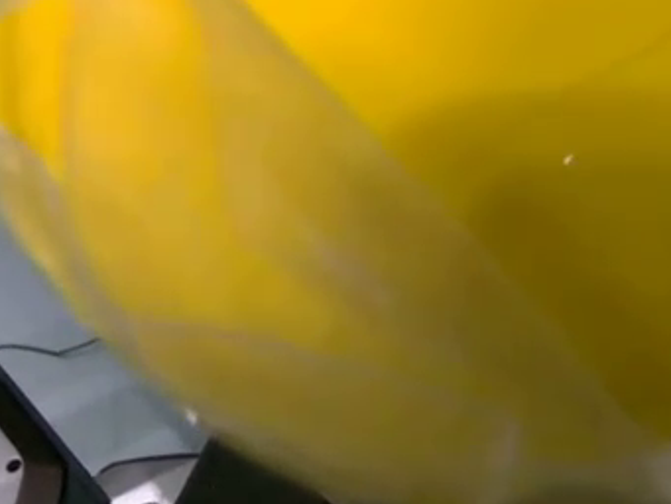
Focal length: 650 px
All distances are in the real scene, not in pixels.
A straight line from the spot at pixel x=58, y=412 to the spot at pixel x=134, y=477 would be 0.39 meters long.
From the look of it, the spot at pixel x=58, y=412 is 1.28 meters from the camera.
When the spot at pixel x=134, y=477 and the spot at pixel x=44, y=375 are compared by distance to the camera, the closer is the spot at pixel x=134, y=477.
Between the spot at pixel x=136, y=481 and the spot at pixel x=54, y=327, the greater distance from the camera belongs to the spot at pixel x=54, y=327.
